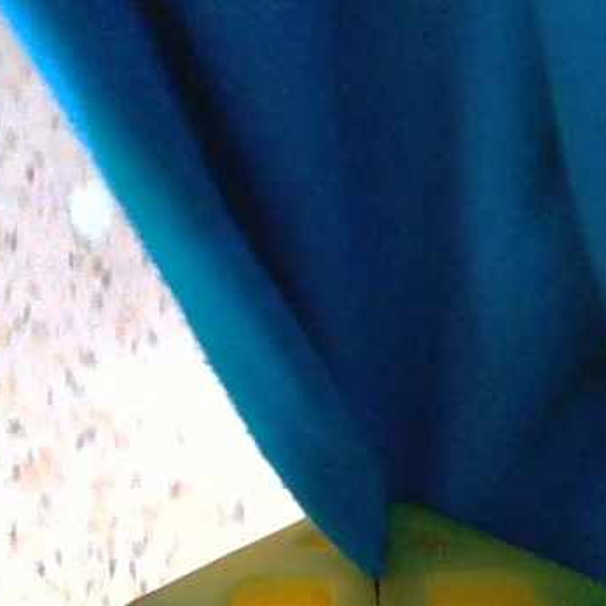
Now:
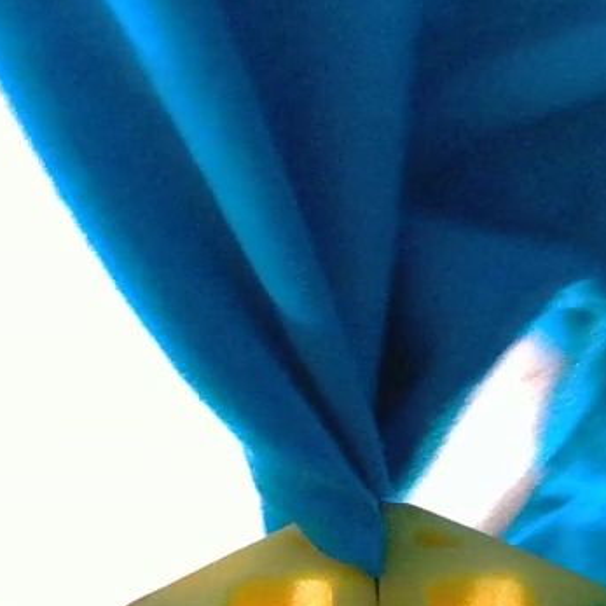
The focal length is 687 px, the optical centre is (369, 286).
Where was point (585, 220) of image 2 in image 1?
out of view
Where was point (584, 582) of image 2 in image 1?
on the gripper
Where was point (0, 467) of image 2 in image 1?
out of view
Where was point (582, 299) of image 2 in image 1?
out of view
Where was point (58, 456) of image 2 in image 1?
out of view
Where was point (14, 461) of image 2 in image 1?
out of view
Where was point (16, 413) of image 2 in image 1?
out of view
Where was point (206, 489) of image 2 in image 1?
out of view
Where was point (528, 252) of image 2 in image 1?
out of view
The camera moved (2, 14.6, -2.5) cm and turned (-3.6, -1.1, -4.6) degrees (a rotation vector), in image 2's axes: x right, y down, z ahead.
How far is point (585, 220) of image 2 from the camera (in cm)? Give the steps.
Same point in image 1: out of view, so can't triangulate
Estimated depth ≈ 13.4 cm
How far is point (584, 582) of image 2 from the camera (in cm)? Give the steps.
Same point in image 1: it moves with the camera, so can't triangulate
Estimated depth ≈ 6.8 cm
